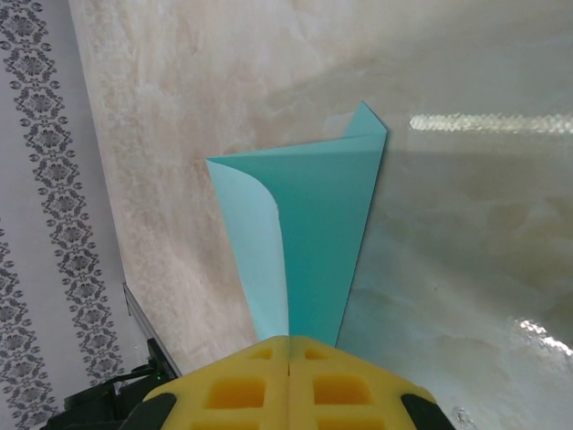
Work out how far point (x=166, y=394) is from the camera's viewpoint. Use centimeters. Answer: 6.2
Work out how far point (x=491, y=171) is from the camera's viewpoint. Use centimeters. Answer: 8.9
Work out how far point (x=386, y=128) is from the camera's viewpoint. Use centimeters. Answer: 11.3
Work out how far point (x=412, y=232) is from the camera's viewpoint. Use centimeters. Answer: 11.3
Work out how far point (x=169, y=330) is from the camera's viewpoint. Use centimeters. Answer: 44.4
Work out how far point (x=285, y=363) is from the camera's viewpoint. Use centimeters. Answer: 7.4
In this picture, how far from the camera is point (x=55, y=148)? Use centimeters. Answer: 61.5
